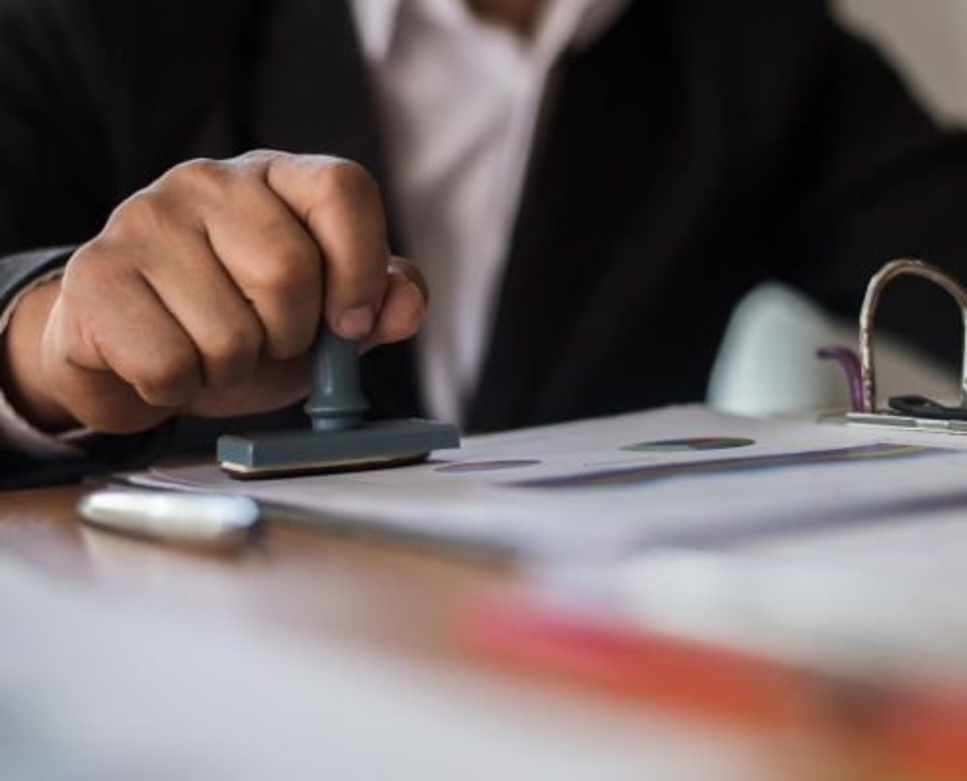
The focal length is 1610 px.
In the real scene, the silver pen seen at x=172, y=516 and the purple object seen at x=850, y=371 are separated by 10 inches, point to point.
In the depth comparison of the silver pen seen at x=172, y=516 and the purple object seen at x=850, y=371, the closer one is the silver pen.
